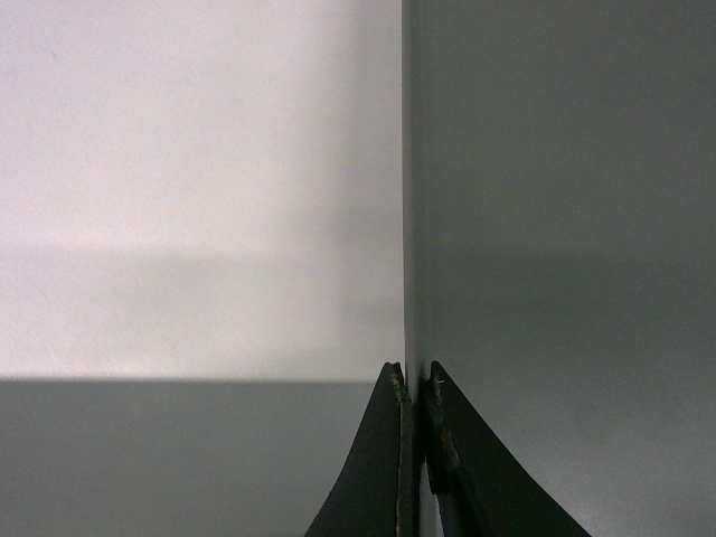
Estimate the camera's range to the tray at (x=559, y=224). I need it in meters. 0.117 meters
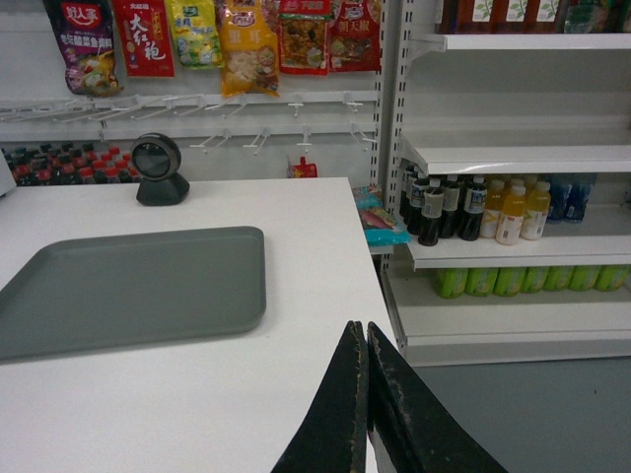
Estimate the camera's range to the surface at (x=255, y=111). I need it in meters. 1.238 meters
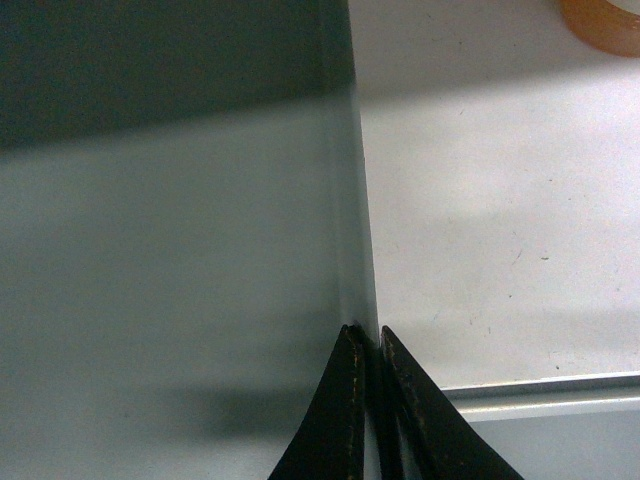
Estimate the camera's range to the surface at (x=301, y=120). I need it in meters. 0.131 meters
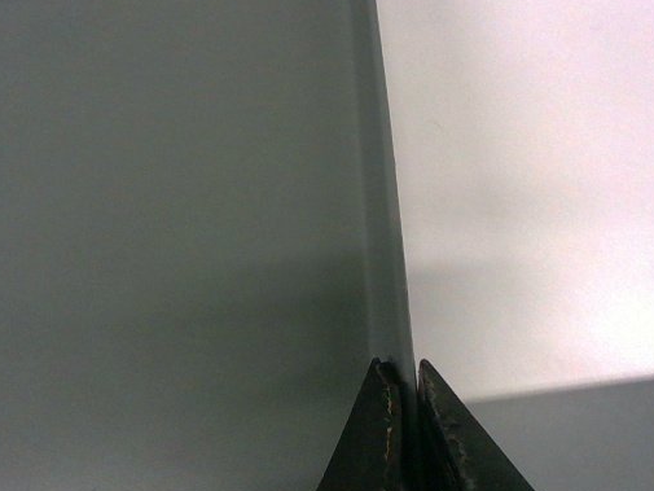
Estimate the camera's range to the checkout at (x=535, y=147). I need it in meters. 0.184 meters
